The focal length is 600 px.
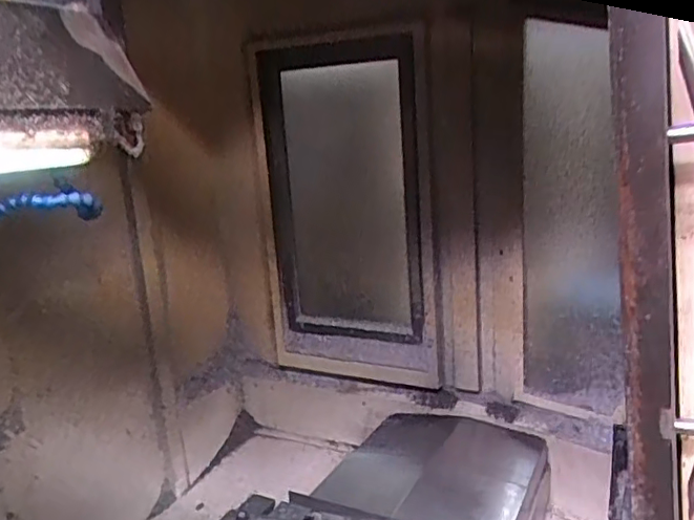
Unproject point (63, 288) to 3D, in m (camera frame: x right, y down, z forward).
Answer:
(-0.861, 0.088, 1.892)

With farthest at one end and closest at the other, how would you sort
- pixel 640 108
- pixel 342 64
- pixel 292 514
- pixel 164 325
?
pixel 164 325 > pixel 342 64 > pixel 292 514 > pixel 640 108

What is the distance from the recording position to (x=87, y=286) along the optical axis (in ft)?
6.477

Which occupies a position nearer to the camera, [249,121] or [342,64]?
[342,64]

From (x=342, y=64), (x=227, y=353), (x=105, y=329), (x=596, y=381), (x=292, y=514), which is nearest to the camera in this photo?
(x=292, y=514)

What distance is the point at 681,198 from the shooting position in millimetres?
864

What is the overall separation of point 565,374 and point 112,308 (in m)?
1.484

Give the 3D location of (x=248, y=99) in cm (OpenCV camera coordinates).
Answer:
(-37.7, -61.9, 234.4)

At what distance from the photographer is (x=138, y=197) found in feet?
7.206

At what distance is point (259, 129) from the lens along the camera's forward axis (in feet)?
7.956

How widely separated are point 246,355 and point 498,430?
1124mm

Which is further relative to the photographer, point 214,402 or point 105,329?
point 214,402

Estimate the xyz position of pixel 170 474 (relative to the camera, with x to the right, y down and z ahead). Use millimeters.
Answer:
(-645, 788, 2256)

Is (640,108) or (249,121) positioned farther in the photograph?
(249,121)

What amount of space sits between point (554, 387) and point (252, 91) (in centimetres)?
151.6

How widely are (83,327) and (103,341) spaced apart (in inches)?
4.07

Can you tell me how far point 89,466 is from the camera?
2.003 m

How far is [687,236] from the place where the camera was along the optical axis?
87.9 centimetres

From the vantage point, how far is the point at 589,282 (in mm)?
1714

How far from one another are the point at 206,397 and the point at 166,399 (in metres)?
0.188

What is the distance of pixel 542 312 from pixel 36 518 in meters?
1.619

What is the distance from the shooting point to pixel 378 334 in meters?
2.190

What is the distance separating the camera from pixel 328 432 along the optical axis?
2399 mm
